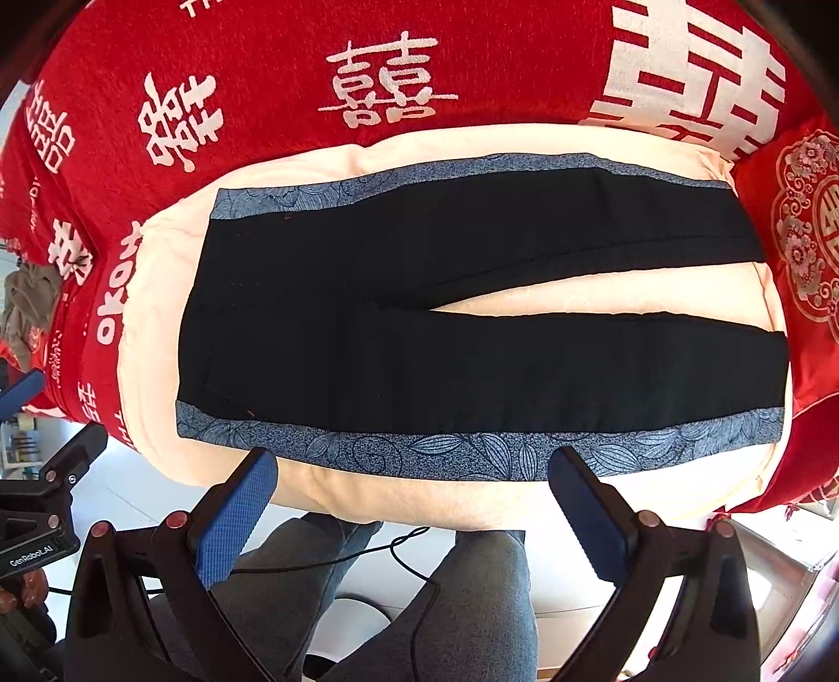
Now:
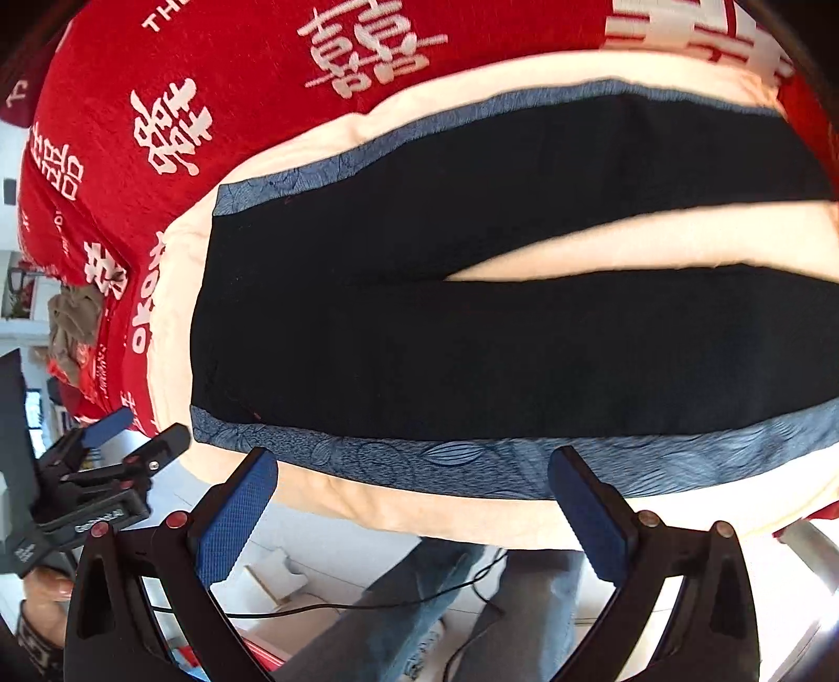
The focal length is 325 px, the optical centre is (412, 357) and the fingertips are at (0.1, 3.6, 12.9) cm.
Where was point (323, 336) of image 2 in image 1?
[324, 346]
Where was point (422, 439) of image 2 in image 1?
[412, 433]
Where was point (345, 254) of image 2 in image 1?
[345, 276]
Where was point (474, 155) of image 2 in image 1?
[465, 207]
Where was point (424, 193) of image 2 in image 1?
[419, 234]
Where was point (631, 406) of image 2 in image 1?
[571, 411]
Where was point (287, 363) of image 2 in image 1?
[288, 368]
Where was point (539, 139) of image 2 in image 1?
[521, 198]
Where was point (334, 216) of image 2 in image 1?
[335, 241]
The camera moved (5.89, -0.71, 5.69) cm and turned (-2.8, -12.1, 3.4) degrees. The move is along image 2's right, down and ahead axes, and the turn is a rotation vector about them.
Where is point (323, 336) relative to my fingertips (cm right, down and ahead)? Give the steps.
Same point in image 1: (324, 346)
Lens distortion: small
With the camera's turn undone = (324, 346) rotated by (2.8, 12.1, -3.4) degrees = (394, 334)
Disparity in x = 394 - 323 = 71 px
Pixels from centre = 394 - 412 = -18 px
Depth = (focal length * move right - pixels from centre * move ahead) / disparity = (325 * 5.89 - (-18) * 5.69) / 71 = (1914.25 - (-102.42)) / 71 = 2016.67 / 71 = 28.4 cm
Right of the camera: about -8.0 cm
Down from the camera: about -1.9 cm
From the fingertips = (right, down, depth) - fingertips = (-8.0, -1.9, 28.4) - (0.1, 3.6, 12.9) = (-8.1, -5.5, 15.5) cm
Between the fingers? no
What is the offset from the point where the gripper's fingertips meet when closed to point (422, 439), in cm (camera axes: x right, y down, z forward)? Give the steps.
Same point in image 1: (412, 433)
Lens distortion: small
With the camera's turn undone = (412, 433) rotated by (2.8, 12.1, -3.4) degrees = (485, 416)
Disparity in x = 485 - 422 = 63 px
Pixels from centre = 485 - 412 = 73 px
Depth = (focal length * move right - pixels from centre * move ahead) / disparity = (325 * 5.89 - 73 * 5.69) / 63 = (1914.25 - 415.37) / 63 = 1498.88 / 63 = 23.8 cm
Right of the camera = (x - centre x) * depth / focal length = (422 - 412) * 23.8 / 325 = 0.7 cm
Down from the camera = (y - centre y) * depth / focal length = (439 - 357) * 23.8 / 325 = 6.0 cm
From the fingertips = (right, down, depth) - fingertips = (0.7, 6.0, 23.8) - (0.1, 3.6, 12.9) = (0.6, 2.4, 10.9) cm
Between the fingers? no
